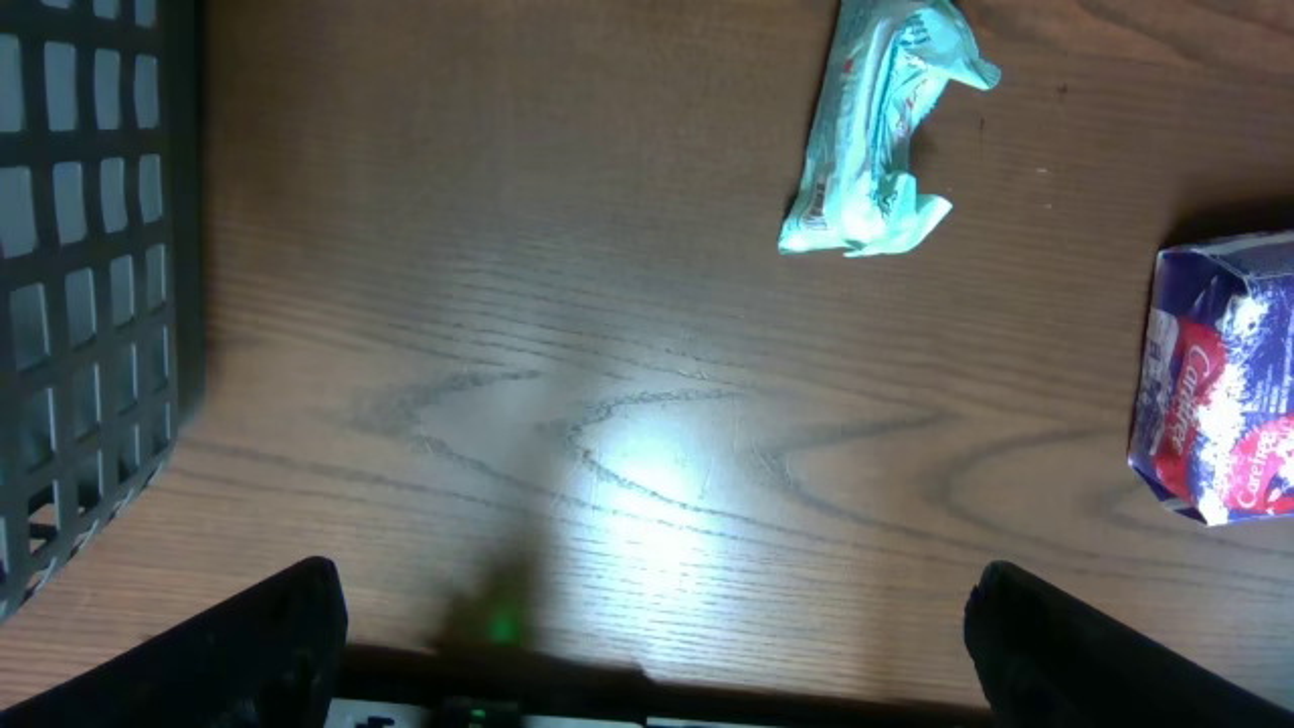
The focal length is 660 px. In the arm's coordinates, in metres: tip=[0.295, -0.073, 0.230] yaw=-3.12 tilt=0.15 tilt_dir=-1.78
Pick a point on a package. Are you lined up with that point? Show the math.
Package: pixel (1210, 447)
Where the gripper would land: (635, 284)
Offset right in the picture: about 0.264 m
Offset up in the picture: about -0.063 m
Picture right, in the arm's axes = (cos(yaw), sin(yaw)) = (cos(-3.12), sin(-3.12)) = (-1.000, -0.022)
Picture up, in the arm's axes = (-sin(yaw), cos(yaw)) = (0.022, -1.000)
Move = offset right * picture right + offset up * picture up = 0.264 * (-1.000, -0.022) + (-0.063) * (0.022, -1.000) = (-0.265, 0.057) m
Goal = tip + move = (0.295, -0.073) + (-0.265, 0.057) = (0.030, -0.016) m
Distance to move = sqrt((-0.265)^2 + 0.057^2) = 0.271 m
Lined up (within 0.02 m)? 0.271 >= 0.02, so no
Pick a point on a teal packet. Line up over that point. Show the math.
Teal packet: pixel (904, 49)
Where the gripper would land: (635, 284)
Offset right in the picture: about 0.100 m
Offset up in the picture: about 0.101 m
Picture right, in the arm's axes = (cos(yaw), sin(yaw)) = (cos(-3.12), sin(-3.12)) = (-1.000, -0.022)
Picture up, in the arm's axes = (-sin(yaw), cos(yaw)) = (0.022, -1.000)
Move = offset right * picture right + offset up * picture up = 0.100 * (-1.000, -0.022) + 0.101 * (0.022, -1.000) = (-0.098, -0.103) m
Goal = tip + move = (0.295, -0.073) + (-0.098, -0.103) = (0.197, -0.176) m
Distance to move = sqrt((-0.098)^2 + (-0.103)^2) = 0.142 m
Lined up before moving (within 0.02 m)? 0.142 >= 0.02, so no
